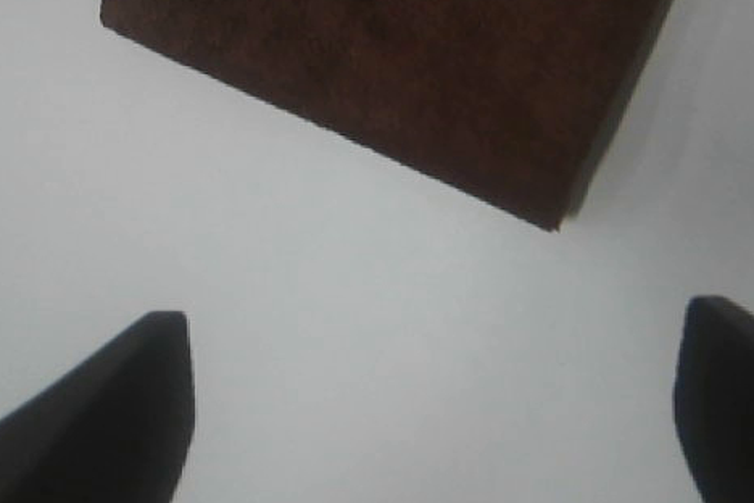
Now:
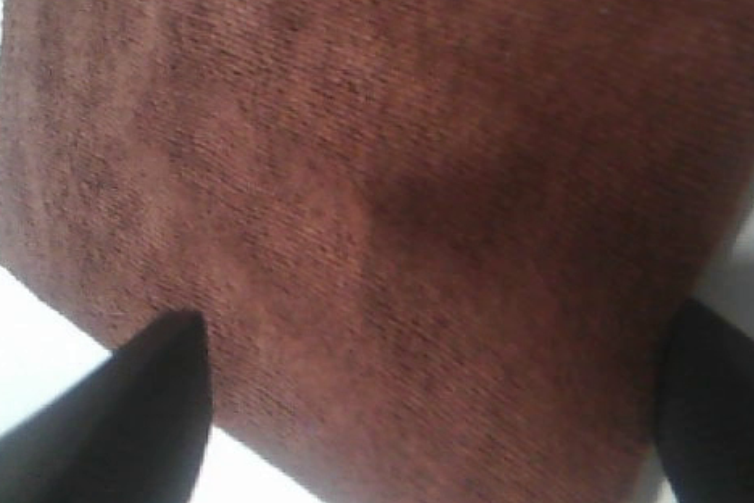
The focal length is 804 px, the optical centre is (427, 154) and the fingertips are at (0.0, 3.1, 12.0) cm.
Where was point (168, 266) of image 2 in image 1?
[283, 0]
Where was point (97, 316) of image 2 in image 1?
[209, 44]
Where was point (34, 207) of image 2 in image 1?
out of view
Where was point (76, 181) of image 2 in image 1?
out of view
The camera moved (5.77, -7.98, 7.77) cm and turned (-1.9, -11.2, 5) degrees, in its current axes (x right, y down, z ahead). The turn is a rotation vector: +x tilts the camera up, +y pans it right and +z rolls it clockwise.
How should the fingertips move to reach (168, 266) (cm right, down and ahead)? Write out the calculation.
Match in image 1: (283, 0)
Lens distortion: small
With the camera's turn undone = (283, 0) rotated by (1.9, 11.2, -5) degrees = (427, -19)
Disparity in y = -19 - 266 = -285 px
Pixels from centre = -19 - 154 = -173 px
Depth = (focal length * move down - pixels from centre * move ahead) / disparity = (804 * (-7.98) - (-173) * 7.77) / (-285) = (-6415.92 - (-1344.21)) / (-285) = -5071.71 / (-285) = 17.8 cm
Right of the camera = (x - centre x) * depth / focal length = (168 - 427) * 17.8 / 804 = -5.7 cm
Down from the camera = (y - centre y) * depth / focal length = (266 - 154) * 17.8 / 804 = 2.5 cm
Offset = (right, down, depth) - fingertips = (-5.7, 2.5, 17.8) - (0.0, 3.1, 12.0) = (-5.7, -0.6, 5.8) cm
If I closed now, would that point be between the fingertips? no
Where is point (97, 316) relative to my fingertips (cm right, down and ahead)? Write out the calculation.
Match in image 1: (209, 44)
Lens distortion: small
With the camera's turn undone = (209, 44) rotated by (1.9, 11.2, -5) degrees = (361, 33)
Disparity in y = 33 - 316 = -283 px
Pixels from centre = 33 - 154 = -121 px
Depth = (focal length * move down - pixels from centre * move ahead) / disparity = (804 * (-7.98) - (-121) * 7.77) / (-283) = (-6415.92 - (-940.17)) / (-283) = -5475.75 / (-283) = 19.3 cm
Right of the camera = (x - centre x) * depth / focal length = (97 - 427) * 19.3 / 804 = -7.9 cm
Down from the camera = (y - centre y) * depth / focal length = (316 - 154) * 19.3 / 804 = 3.9 cm
Offset = (right, down, depth) - fingertips = (-7.9, 3.9, 19.3) - (0.0, 3.1, 12.0) = (-7.9, 0.8, 7.3) cm
If I closed now, would that point be between the fingertips? no
